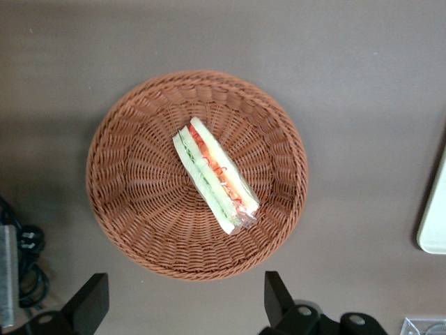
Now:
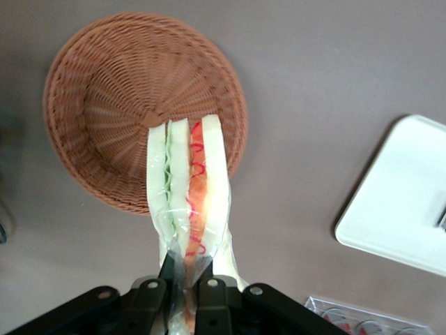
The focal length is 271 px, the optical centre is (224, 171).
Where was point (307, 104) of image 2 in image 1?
[356, 116]
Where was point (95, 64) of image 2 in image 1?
[129, 136]
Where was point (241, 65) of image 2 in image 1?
[278, 96]
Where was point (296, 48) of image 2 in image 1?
[332, 63]
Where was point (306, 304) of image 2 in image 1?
[403, 328]
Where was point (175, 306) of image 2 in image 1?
out of view
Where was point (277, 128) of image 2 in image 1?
[329, 150]
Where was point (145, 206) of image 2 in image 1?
[214, 269]
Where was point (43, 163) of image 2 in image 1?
[93, 250]
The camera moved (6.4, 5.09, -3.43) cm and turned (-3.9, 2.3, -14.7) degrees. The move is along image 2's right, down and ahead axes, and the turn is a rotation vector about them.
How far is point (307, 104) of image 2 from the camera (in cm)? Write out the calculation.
Match in image 1: (356, 116)
Lens distortion: small
With the camera's turn undone = (356, 116) rotated by (3.9, -2.3, 14.7) degrees = (356, 132)
Parallax in x = 356 − 307 = 49 px
Pixels from centre = 356 − 224 = 132 px
Depth = (focal length × move right − pixels from centre × move ahead) / parallax = (271 × 6.4 − 132 × (-3.43)) / 49 = (1734.4 − (-452.76)) / 49 = 2187.16 / 49 = 44.6 cm
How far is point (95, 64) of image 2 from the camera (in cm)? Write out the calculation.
Match in image 1: (129, 136)
Lens distortion: small
With the camera's turn undone = (129, 136) rotated by (3.9, -2.3, 14.7) degrees = (130, 91)
Parallax in x = 130 − 95 = 35 px
Pixels from centre = 130 − 224 = -94 px
Depth = (focal length × move right − pixels from centre × move ahead) / parallax = (271 × 6.4 − (-94) × (-3.43)) / 35 = (1734.4 − 322.42) / 35 = 1411.98 / 35 = 40.3 cm
